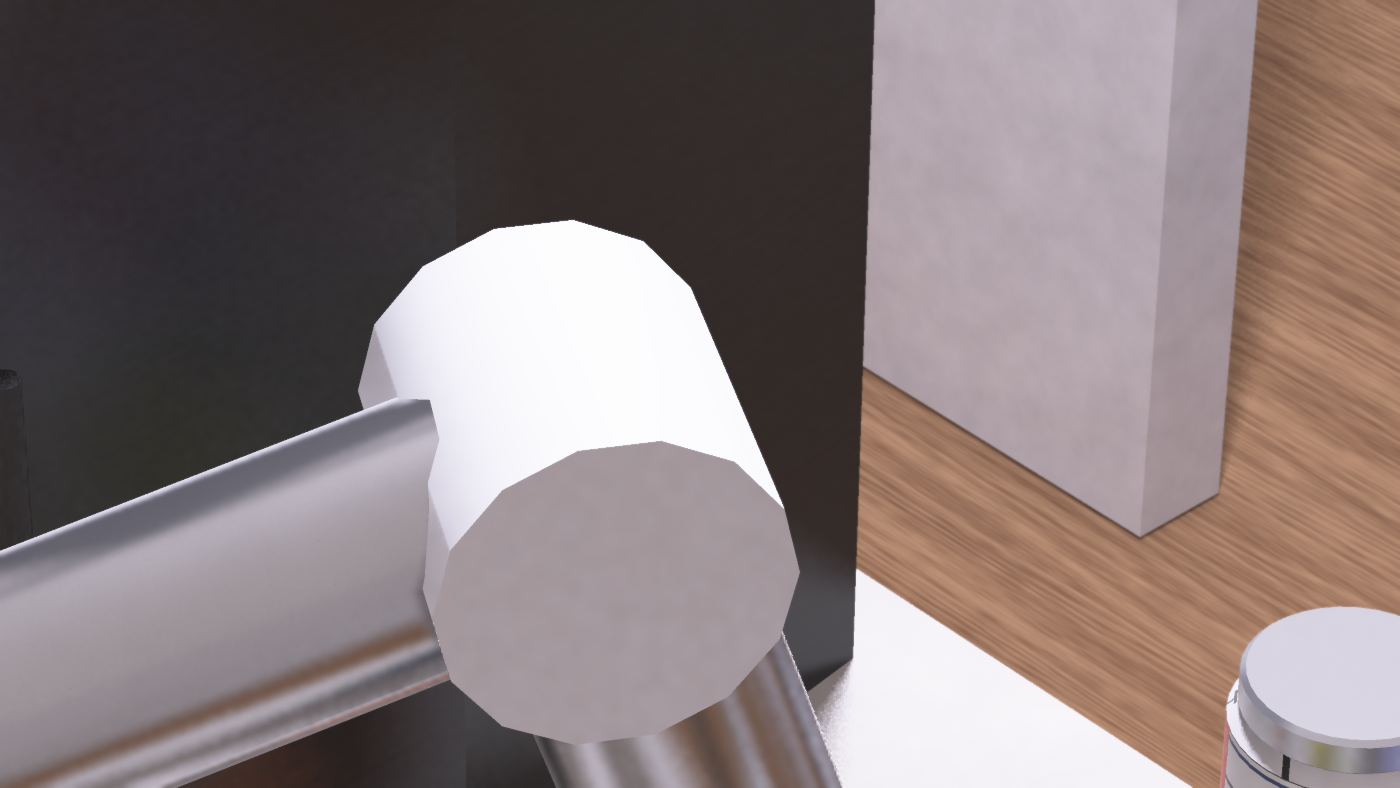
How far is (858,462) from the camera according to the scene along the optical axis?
2.084 m

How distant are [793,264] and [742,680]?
46.1 cm

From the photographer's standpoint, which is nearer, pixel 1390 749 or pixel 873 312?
pixel 1390 749

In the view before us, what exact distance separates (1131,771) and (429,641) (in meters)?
0.605

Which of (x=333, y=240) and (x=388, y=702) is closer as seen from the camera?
(x=388, y=702)

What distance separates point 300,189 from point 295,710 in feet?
0.869

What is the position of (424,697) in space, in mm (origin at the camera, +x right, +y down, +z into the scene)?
(-96, 106, 1905)

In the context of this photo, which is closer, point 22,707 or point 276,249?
point 22,707

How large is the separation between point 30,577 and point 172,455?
0.239 m

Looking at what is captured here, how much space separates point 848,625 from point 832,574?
3.3 centimetres

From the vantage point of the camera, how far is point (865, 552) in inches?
148.64

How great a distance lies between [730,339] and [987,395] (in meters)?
1.888

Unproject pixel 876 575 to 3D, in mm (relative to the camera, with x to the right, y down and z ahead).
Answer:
(121, 125, 3754)

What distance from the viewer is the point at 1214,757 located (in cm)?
359.4

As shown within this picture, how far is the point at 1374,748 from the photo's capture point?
1.871 metres

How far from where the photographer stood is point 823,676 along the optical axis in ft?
6.974

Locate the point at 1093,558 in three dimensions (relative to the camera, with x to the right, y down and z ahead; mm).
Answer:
(272, 114, 3773)

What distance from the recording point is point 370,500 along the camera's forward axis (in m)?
1.524

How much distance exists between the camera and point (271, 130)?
67.93 inches

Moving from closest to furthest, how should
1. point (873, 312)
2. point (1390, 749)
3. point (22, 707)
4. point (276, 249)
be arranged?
point (22, 707) → point (276, 249) → point (1390, 749) → point (873, 312)

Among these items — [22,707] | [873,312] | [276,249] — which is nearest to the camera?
[22,707]

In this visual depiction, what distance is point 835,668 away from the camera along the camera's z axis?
2131 mm

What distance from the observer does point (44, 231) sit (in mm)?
1675
